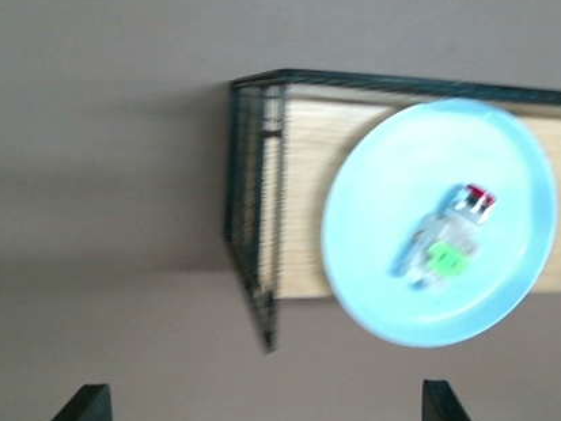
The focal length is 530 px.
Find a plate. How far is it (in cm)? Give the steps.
Pixel: (439, 147)
Edges: (439, 101), (439, 345)
Span in the image = 345 - 101 = 244 px
Physical span ~ 18.3 cm
Distance from the camera = focal length * physical span / span in the image = 530 * 18.3 / 244 = 39.8 cm
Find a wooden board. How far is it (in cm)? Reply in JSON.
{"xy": [323, 126], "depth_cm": 36.5}
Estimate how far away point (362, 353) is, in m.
0.591
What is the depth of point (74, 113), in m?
0.474
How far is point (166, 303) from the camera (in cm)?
52.8
